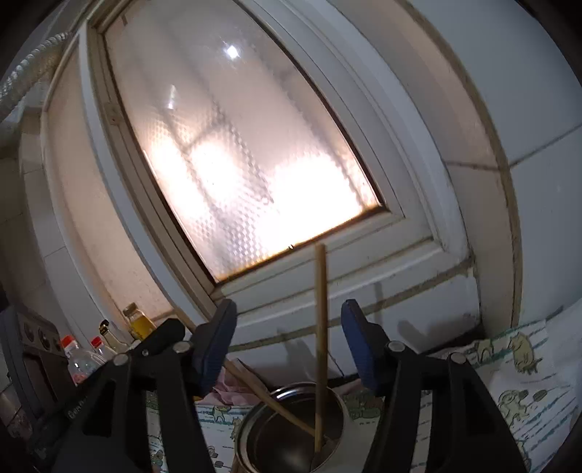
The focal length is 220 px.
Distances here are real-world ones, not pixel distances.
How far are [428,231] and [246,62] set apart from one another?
365 millimetres

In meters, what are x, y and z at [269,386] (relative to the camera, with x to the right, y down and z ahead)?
(-0.035, 0.236, 0.323)

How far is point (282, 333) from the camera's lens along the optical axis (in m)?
0.29

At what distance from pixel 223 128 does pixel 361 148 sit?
21.1 cm

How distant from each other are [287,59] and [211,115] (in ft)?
0.49

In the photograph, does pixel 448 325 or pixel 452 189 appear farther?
pixel 448 325

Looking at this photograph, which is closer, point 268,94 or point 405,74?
point 405,74

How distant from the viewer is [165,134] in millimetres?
328

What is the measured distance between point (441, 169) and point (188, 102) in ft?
1.27

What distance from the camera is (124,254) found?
379mm

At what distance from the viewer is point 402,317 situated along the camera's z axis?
0.750ft

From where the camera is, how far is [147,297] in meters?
0.41

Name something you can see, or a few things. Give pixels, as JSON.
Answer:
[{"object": "metal can", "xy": [291, 429]}]

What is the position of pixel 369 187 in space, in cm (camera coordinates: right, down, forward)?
(10.9, -8.0, 28.6)

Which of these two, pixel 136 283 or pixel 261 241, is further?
pixel 136 283

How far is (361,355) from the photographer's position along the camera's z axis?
80 mm

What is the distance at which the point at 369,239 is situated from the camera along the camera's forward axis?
283 millimetres

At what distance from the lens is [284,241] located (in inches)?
13.67
